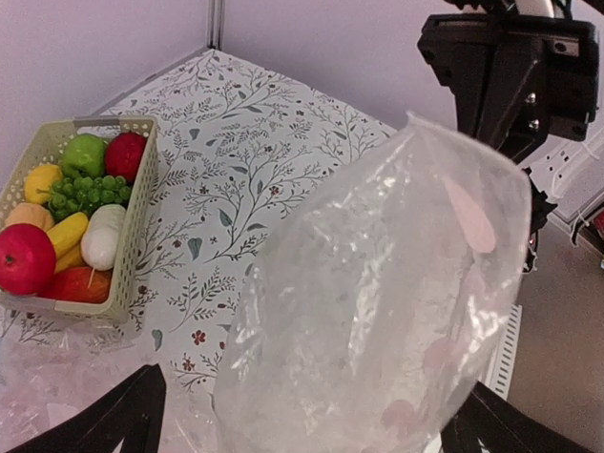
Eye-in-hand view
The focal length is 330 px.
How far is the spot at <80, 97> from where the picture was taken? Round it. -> 48 cm
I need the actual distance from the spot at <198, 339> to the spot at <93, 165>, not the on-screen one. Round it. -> 28 cm
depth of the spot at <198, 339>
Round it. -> 35 cm
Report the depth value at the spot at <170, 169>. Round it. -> 48 cm
